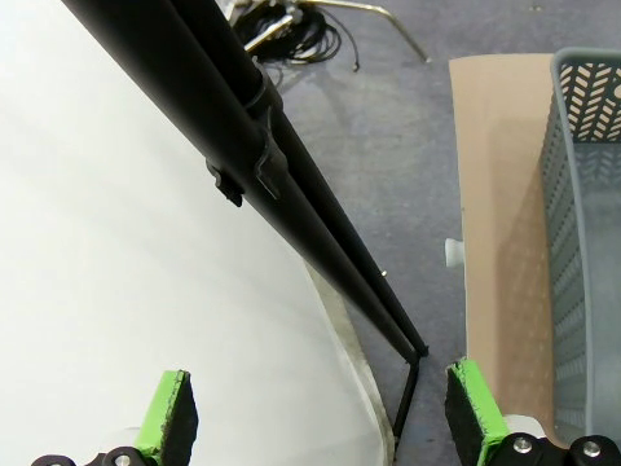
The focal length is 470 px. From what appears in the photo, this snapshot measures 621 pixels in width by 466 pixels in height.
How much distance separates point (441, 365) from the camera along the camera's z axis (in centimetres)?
118.8

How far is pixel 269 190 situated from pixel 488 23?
1.672 metres

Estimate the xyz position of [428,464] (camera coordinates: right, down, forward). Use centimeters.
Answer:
(30.3, 60.6, 110.2)

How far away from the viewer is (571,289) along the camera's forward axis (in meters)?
0.282

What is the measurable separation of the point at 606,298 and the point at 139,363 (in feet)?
1.384

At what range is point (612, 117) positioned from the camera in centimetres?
35.4

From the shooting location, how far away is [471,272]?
0.388 m

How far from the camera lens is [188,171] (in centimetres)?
83.3

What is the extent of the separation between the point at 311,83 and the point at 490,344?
4.739 ft

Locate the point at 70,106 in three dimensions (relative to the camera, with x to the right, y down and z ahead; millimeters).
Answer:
(-291, -151, 503)

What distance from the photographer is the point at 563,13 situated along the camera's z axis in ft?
4.832

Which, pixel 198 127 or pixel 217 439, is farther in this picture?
pixel 217 439

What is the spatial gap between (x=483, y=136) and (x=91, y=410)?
0.423 meters

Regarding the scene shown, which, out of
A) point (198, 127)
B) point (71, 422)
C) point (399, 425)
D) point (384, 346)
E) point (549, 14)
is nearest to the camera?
point (198, 127)

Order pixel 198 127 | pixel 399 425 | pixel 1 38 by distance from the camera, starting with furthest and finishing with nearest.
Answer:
1. pixel 399 425
2. pixel 1 38
3. pixel 198 127

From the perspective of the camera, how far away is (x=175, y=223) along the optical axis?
2.141ft

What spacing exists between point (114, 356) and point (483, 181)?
14.43 inches

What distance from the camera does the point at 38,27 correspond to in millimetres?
502

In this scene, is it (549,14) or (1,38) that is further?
(549,14)

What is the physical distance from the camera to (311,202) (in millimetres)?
316

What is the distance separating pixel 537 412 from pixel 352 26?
1670 millimetres

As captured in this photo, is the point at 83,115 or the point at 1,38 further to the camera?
the point at 83,115

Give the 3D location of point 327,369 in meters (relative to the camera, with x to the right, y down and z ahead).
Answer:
(0.036, 0.300, 1.005)
